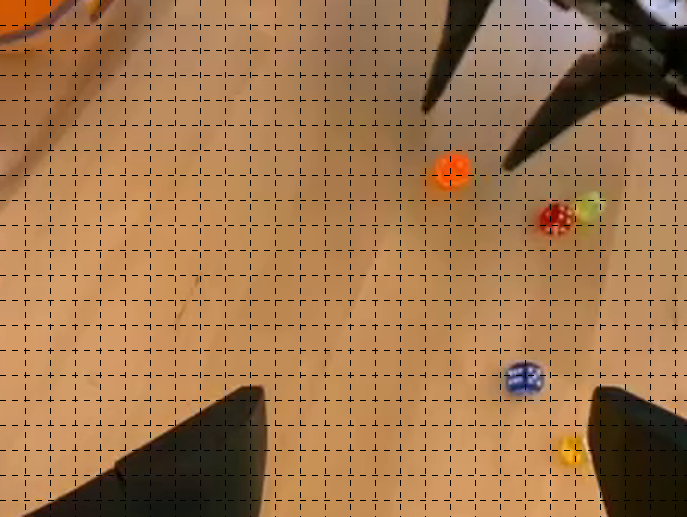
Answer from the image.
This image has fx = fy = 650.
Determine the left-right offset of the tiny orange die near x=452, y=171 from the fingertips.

4.6 cm right

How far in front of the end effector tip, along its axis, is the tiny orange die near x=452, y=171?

31.7 cm

